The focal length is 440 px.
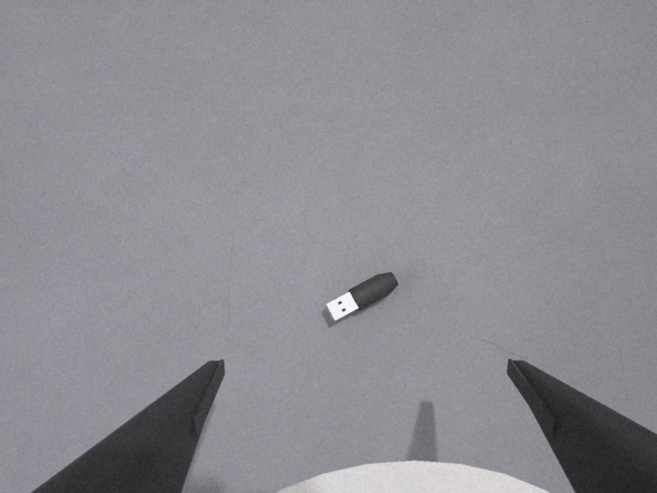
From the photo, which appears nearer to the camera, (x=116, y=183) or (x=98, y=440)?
(x=98, y=440)

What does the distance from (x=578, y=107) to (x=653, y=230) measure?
0.07 metres

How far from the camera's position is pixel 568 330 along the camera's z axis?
0.21 metres

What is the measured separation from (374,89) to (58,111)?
16.0cm

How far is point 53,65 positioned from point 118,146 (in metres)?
0.06

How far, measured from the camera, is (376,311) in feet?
0.67

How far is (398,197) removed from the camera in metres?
0.22

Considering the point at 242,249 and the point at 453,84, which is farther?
the point at 453,84

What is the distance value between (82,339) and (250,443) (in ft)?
0.28

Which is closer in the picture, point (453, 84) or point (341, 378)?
point (341, 378)

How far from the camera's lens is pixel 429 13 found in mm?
249

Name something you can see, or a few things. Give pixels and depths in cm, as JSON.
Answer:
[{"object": "plug", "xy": [362, 295], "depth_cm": 19.3}]

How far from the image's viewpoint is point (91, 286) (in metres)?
0.20

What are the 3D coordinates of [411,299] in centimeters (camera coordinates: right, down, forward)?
(3.8, 2.5, 20.6)

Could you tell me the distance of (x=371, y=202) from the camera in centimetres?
21.7

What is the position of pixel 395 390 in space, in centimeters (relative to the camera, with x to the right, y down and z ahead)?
(2.9, 6.3, 19.5)

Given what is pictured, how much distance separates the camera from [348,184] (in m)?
0.22

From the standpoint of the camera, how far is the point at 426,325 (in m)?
0.20
